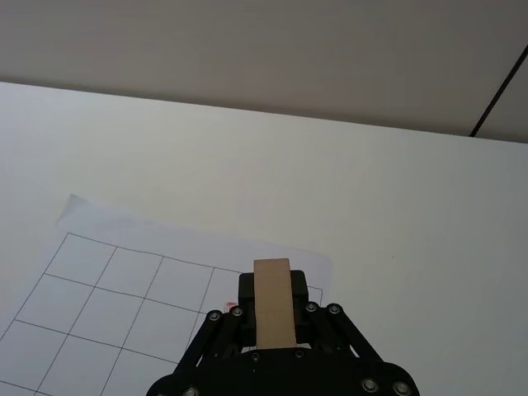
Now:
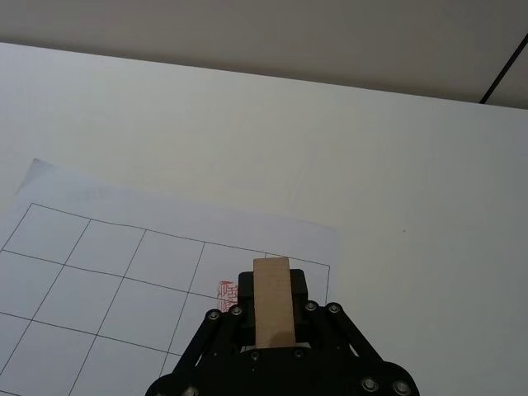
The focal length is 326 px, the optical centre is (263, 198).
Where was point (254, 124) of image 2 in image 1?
[259, 160]
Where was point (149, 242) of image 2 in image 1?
[166, 267]
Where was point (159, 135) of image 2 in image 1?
[176, 171]
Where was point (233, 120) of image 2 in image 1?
[240, 156]
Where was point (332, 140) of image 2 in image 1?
[328, 174]
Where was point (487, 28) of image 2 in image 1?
[468, 72]
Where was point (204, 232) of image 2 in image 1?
[213, 258]
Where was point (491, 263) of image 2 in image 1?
[472, 288]
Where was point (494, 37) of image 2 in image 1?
[475, 79]
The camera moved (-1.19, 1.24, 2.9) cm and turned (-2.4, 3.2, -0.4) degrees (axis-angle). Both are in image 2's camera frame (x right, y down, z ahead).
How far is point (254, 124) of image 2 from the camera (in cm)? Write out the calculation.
Match in image 1: (259, 160)
Lens distortion: small
Corrected for the turn = (259, 160) rotated by (2.4, -3.2, 0.4) degrees = (241, 146)
Parallax in y = 146 - 124 = 22 px
Pixels from centre = 146 - 198 = -52 px
Depth = (focal length × move down - pixels from centre × move ahead) / parallax = (326 × 1.24 - (-52) × 2.9) / 22 = (404.24 - (-150.8)) / 22 = 555.04 / 22 = 25.2 cm
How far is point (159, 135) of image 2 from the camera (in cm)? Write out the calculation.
Match in image 1: (176, 171)
Lens distortion: small
Corrected for the turn = (176, 171) rotated by (2.4, -3.2, 0.4) degrees = (156, 156)
Parallax in y = 156 - 135 = 21 px
Pixels from centre = 156 - 198 = -42 px
Depth = (focal length × move down - pixels from centre × move ahead) / parallax = (326 × 1.24 - (-42) × 2.9) / 21 = (404.24 - (-121.8)) / 21 = 526.04 / 21 = 25.0 cm
